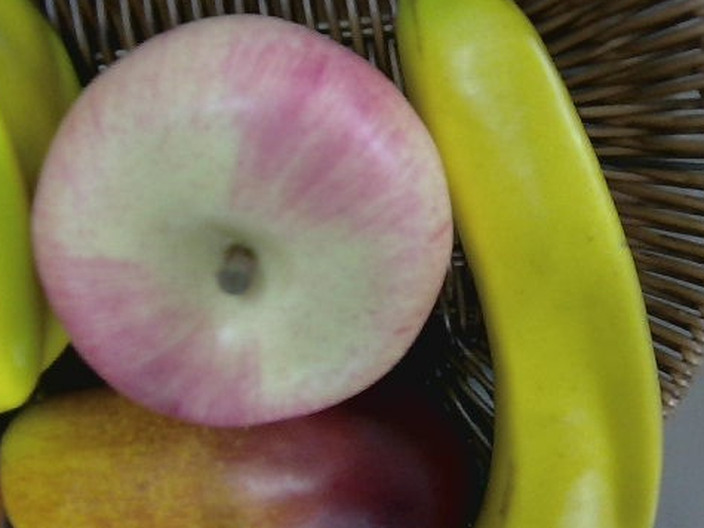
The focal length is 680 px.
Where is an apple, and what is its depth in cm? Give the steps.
Pixel: (243, 226)
Edge pixels: (57, 314), (425, 129)
Size in pixels = sqrt((425 - 57)^2 + (314 - 129)^2) = 412 px
Real size: about 7.4 cm
Distance = focal length * real size / size in pixels = 680 * 7.4 / 412 = 12.2 cm
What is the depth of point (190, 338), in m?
0.120
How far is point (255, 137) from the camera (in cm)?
11.1
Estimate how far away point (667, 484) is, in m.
0.256
